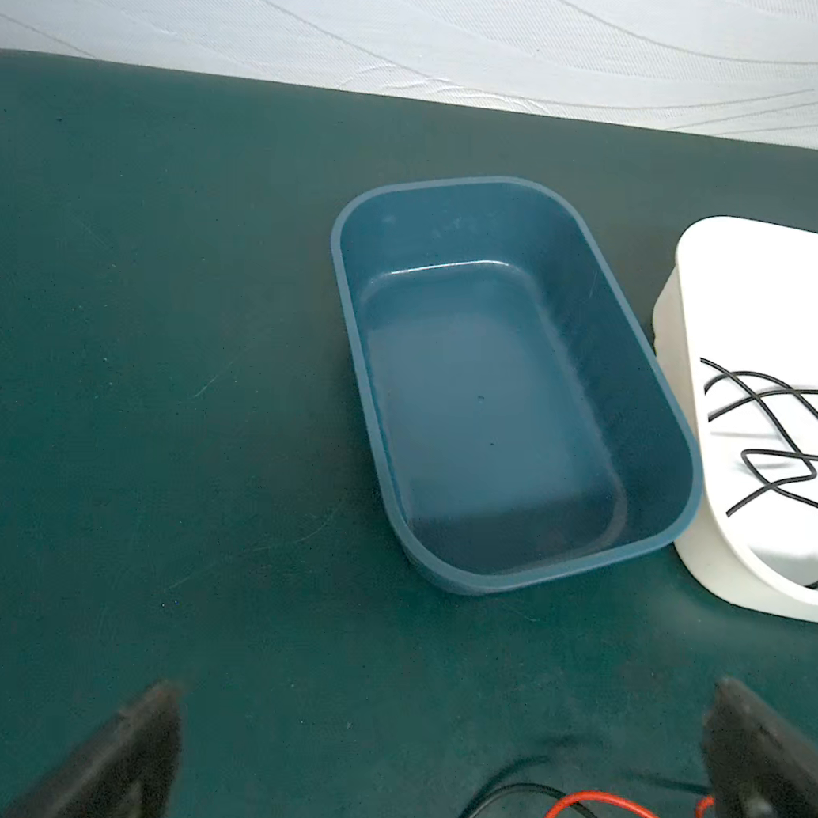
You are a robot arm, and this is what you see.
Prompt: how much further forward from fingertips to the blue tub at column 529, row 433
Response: approximately 0.236 m

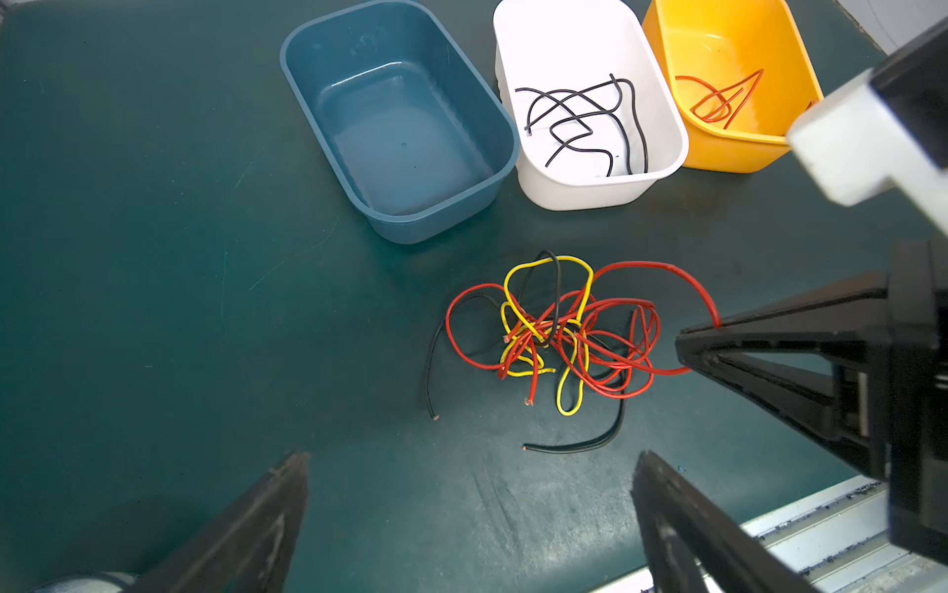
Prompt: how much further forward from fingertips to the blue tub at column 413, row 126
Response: approximately 0.354 m

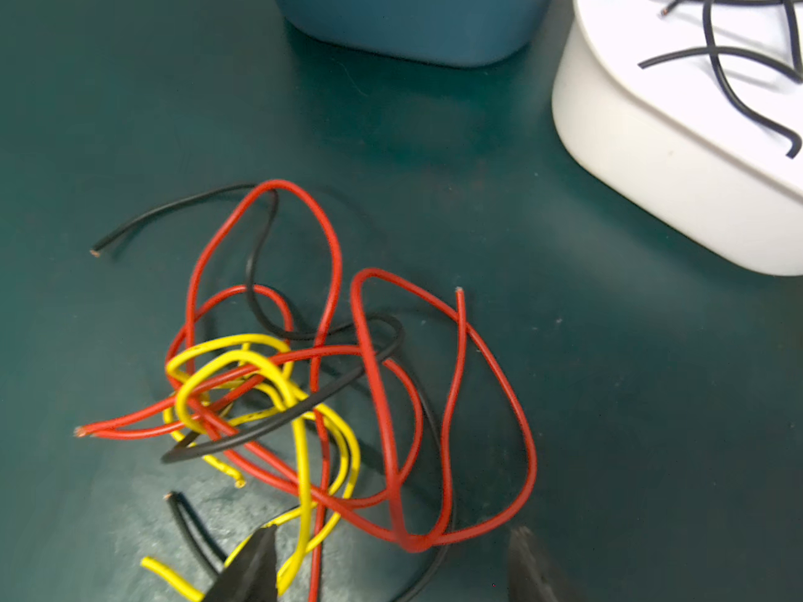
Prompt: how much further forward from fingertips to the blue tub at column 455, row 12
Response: approximately 0.147 m

